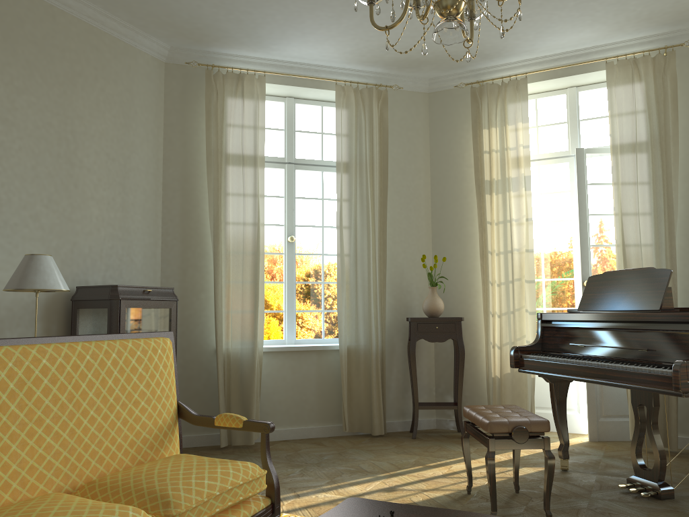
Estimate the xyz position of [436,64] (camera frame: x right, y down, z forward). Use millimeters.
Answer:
(907, -1911, 5894)

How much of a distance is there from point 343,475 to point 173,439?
1.94 meters

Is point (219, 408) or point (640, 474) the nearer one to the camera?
point (640, 474)

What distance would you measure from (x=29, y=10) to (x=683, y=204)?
5.45 meters

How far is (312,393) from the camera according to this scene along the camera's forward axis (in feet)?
18.6

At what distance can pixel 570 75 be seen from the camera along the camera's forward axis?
5.70m

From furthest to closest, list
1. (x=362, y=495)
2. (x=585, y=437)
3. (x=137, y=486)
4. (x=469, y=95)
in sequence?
(x=469, y=95), (x=585, y=437), (x=362, y=495), (x=137, y=486)

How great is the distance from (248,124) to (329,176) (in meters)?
1.09

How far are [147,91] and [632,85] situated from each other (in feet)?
14.1

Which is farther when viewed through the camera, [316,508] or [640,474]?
[640,474]

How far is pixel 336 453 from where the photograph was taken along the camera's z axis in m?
4.99

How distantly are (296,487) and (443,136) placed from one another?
12.6ft

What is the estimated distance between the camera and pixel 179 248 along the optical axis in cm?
541

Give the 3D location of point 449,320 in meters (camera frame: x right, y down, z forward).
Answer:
(0.99, 0.59, 5.61)

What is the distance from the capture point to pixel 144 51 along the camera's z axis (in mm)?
5288

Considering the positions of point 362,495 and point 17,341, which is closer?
point 17,341

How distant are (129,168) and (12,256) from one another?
131cm

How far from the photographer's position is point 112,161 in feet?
16.1

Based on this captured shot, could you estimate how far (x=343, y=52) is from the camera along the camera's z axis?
5603mm

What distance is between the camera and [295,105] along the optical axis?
20.4 ft

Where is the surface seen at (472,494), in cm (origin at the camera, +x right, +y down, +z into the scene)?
(82, 151, 383)

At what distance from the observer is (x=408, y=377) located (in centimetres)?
599

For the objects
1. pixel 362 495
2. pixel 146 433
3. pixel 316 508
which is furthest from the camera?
pixel 362 495
